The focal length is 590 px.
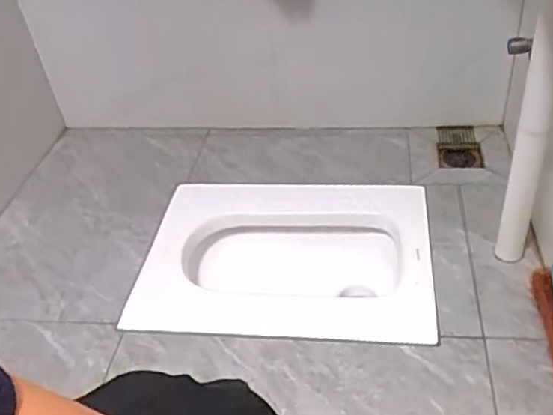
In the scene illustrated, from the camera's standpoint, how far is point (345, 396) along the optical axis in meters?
0.871

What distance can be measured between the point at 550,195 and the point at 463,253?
18.4cm

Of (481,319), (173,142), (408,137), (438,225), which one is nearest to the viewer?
(481,319)

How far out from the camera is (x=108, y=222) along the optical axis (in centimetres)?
123.1

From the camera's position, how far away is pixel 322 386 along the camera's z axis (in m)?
0.892

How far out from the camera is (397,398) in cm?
84.2

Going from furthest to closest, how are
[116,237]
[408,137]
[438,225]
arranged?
1. [408,137]
2. [116,237]
3. [438,225]

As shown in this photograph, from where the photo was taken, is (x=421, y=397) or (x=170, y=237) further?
(x=170, y=237)

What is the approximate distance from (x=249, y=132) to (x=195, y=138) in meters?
0.131

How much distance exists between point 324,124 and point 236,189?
0.289m

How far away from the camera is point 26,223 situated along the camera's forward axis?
4.210 ft

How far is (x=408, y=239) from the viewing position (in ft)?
3.644

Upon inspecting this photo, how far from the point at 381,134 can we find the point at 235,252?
0.452 metres

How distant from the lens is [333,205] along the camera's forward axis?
117.2cm

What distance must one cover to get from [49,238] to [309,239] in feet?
1.884

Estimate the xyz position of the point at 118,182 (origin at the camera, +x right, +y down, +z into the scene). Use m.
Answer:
(-0.366, -0.058, 1.390)

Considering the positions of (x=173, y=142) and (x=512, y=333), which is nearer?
(x=512, y=333)

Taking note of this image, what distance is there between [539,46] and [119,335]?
79.3 cm

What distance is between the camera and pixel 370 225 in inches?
46.54

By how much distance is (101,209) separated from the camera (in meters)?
1.253

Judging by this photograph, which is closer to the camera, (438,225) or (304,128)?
(438,225)

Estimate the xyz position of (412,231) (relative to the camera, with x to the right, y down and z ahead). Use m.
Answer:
(0.266, 0.048, 1.133)

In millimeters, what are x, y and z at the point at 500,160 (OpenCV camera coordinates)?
(516, -108, 1320)
